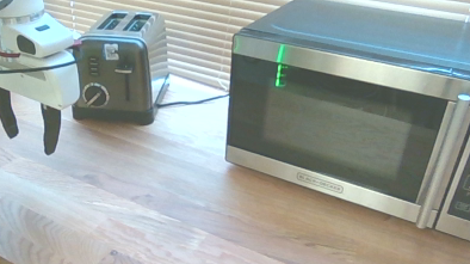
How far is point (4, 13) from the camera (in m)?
0.612
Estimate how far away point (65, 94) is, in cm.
64.8
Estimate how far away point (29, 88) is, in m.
0.679
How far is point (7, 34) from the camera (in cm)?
62.2
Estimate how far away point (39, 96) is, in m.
0.672
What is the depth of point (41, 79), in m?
0.656
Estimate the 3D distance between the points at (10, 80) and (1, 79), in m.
0.019
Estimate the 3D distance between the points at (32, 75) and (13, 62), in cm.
4.1
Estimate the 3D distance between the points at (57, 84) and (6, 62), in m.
0.108
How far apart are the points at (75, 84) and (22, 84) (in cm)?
8.6
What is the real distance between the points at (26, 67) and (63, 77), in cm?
6.6
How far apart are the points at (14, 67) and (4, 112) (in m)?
0.103
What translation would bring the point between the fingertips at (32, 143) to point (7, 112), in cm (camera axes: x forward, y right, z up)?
-1.2, -3.6, 5.0
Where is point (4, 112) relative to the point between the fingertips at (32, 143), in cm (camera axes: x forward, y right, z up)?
-1.3, -4.1, 4.9
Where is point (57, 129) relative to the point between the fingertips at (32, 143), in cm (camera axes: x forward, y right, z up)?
-4.0, 5.1, 2.2
